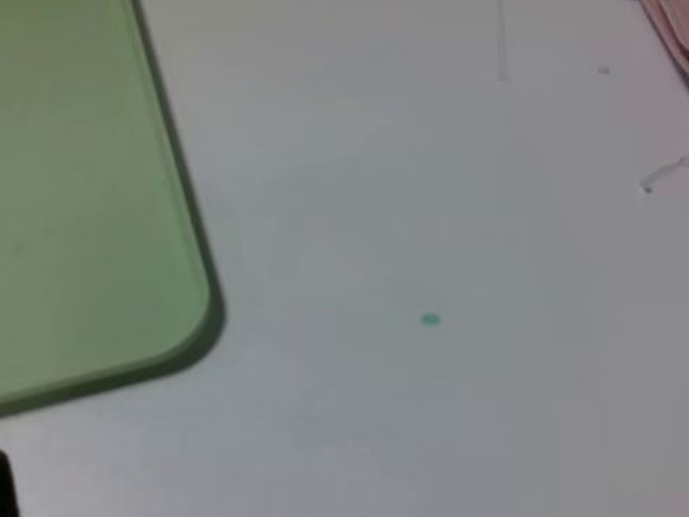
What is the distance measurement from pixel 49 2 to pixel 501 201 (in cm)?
30.4

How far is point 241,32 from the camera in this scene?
0.54m

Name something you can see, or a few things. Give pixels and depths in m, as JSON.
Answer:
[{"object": "tray", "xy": [9, 158], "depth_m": 0.470}]

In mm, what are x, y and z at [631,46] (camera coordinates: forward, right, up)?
(534, 173, 128)

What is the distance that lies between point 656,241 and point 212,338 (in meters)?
0.23

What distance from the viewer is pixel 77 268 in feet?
1.42

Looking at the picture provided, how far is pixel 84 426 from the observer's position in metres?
0.39

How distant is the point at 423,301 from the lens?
0.43 m

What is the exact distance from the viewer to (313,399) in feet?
1.30

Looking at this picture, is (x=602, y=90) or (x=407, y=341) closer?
(x=407, y=341)

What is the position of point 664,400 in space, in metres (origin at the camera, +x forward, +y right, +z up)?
(0.401, 0.147, -0.065)

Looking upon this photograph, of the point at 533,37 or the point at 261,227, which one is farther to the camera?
the point at 533,37

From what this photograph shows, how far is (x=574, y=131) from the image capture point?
0.49 meters

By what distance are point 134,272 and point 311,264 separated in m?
0.09

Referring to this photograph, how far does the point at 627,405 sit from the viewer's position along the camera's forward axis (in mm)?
399

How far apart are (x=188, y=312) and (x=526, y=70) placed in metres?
0.25

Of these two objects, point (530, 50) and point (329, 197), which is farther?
point (530, 50)

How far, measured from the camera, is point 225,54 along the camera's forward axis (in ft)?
1.72
